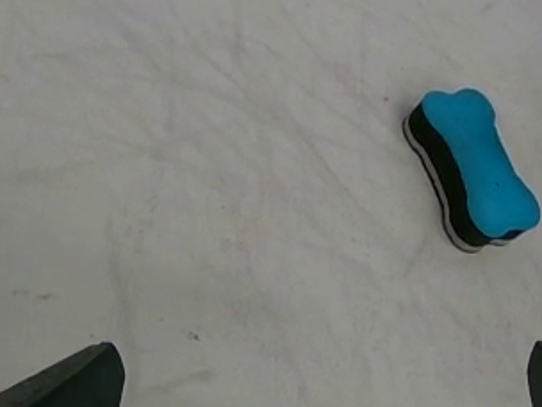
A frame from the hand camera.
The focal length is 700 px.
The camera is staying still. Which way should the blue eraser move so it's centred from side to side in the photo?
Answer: left
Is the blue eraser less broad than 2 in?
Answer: Yes.
